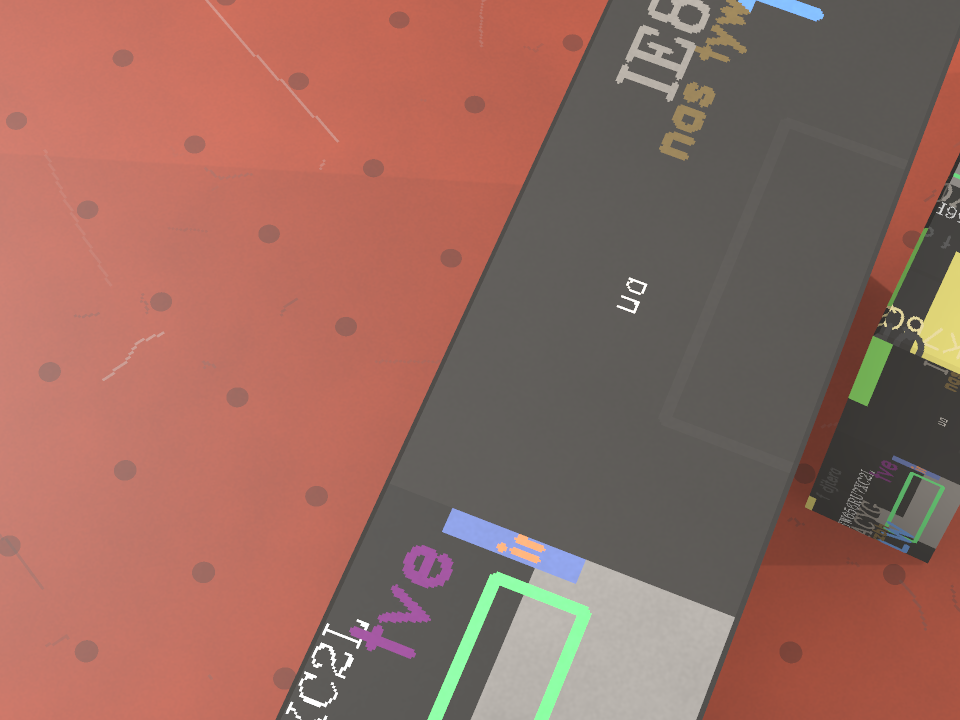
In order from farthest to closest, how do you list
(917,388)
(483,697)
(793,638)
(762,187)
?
1. (793,638)
2. (917,388)
3. (762,187)
4. (483,697)

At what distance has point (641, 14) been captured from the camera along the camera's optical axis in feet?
1.318

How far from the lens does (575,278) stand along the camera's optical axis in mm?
379

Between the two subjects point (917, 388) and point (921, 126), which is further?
point (917, 388)

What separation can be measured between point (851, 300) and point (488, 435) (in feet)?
0.199

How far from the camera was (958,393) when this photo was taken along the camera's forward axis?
1.534ft

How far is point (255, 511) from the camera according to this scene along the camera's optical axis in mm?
531

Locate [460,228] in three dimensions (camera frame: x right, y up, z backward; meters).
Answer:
(-0.004, 0.030, -0.565)

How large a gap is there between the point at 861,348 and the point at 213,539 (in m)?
0.151

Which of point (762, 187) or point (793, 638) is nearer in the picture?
point (762, 187)

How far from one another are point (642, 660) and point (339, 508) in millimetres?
189

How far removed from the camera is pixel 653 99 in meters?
0.394

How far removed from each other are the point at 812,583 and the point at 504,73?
0.473ft

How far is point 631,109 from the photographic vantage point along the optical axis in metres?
0.393

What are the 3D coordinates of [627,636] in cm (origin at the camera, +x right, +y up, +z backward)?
(2.1, -4.0, -35.3)

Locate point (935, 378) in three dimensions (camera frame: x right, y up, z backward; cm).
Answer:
(8.6, -0.4, -46.7)

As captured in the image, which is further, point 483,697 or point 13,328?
point 13,328

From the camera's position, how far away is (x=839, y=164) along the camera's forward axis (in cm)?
39.0

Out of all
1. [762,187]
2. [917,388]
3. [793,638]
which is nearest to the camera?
[762,187]

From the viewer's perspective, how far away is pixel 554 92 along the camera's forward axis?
0.583 metres

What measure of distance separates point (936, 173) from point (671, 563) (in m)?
0.244

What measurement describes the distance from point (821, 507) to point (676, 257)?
0.164 metres

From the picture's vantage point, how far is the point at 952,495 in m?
0.502
